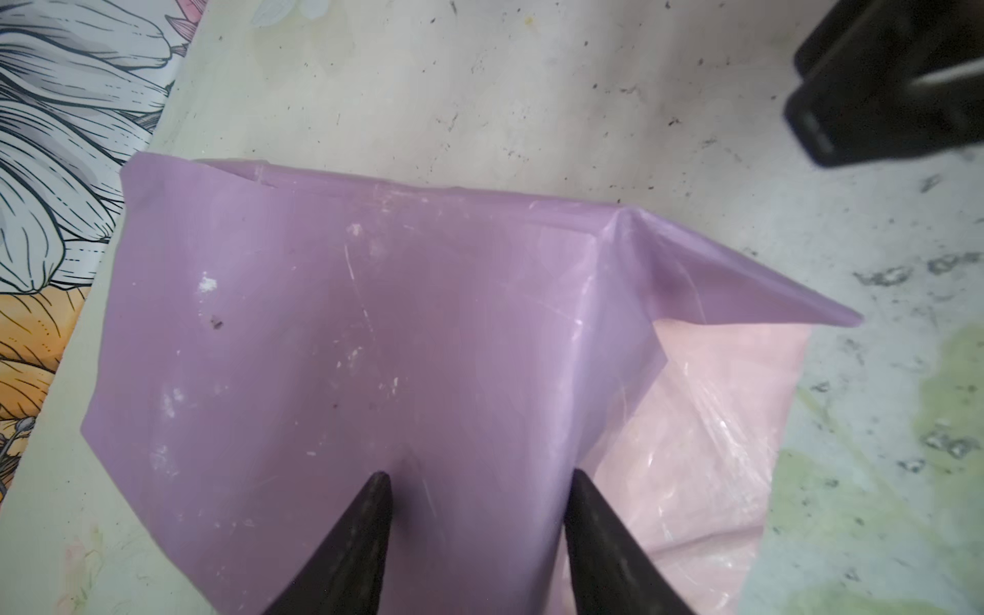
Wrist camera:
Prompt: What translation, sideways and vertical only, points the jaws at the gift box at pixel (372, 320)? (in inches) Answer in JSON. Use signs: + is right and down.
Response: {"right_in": -1.2, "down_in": -1.4}

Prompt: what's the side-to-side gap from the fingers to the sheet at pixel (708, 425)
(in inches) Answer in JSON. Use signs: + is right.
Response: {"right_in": 3.4}

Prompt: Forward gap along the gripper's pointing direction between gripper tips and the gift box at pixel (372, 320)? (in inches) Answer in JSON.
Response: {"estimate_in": 1.1}

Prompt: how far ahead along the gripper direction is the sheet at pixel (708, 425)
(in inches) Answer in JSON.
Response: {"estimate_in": 1.3}

